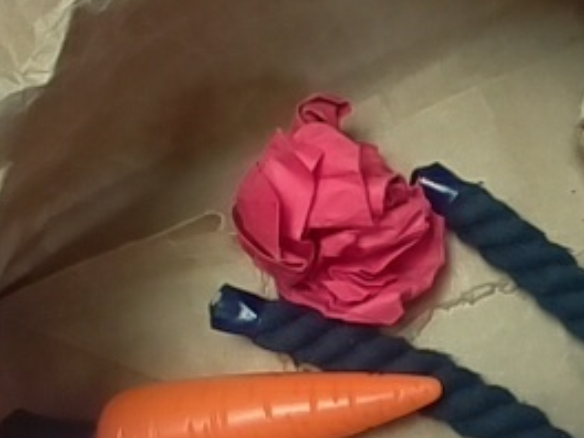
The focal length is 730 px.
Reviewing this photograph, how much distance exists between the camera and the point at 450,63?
0.784 ft

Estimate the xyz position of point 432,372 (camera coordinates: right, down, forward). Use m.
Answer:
(0.040, 0.044, 0.206)

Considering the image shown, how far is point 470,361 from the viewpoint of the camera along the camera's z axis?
8.59 inches

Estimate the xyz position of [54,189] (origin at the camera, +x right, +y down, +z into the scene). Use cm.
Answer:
(-7.4, -0.9, 23.8)

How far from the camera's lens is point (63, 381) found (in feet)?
0.771

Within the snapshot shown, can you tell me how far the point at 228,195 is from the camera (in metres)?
0.239

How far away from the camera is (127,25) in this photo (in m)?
0.185

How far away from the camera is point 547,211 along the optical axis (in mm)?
224

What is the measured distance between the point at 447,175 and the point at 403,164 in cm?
1.8

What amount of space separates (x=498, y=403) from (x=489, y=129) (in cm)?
8.8

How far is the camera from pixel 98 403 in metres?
0.232

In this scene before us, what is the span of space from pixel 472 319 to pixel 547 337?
0.078ft

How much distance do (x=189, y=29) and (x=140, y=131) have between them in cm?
4.1

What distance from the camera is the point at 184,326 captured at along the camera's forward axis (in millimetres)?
232

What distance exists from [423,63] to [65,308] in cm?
14.0

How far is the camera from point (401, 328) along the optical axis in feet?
0.734

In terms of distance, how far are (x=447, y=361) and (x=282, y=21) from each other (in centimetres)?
11.4

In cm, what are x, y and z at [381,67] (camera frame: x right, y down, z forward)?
(2.9, -5.0, 24.0)
